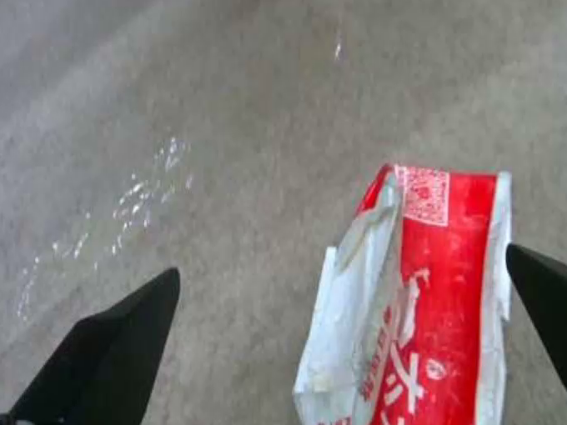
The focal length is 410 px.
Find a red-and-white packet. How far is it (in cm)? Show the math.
Position in the image: (420, 351)
Edges: (306, 342), (504, 354)
Apparent span = √((504 − 306)² + (354 − 342)²) = 198 px
True span ≈ 9.6 cm
Distance from the camera = focal length × true span ÷ apparent span = 410 × 9.6 ÷ 198 = 19.9 cm
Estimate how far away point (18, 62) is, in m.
0.386
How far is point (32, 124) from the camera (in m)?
0.348
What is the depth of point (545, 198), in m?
0.218
